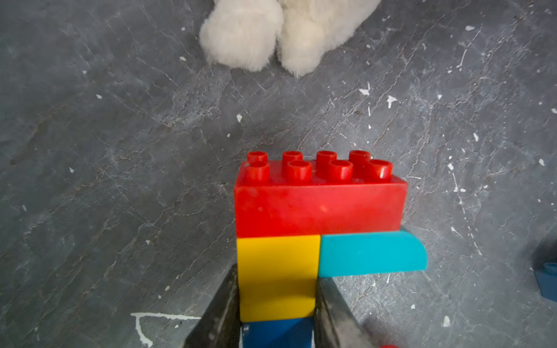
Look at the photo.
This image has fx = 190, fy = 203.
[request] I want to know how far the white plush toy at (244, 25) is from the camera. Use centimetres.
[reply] around 11.7 cm
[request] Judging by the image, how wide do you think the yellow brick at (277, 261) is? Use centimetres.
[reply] around 3.1 cm
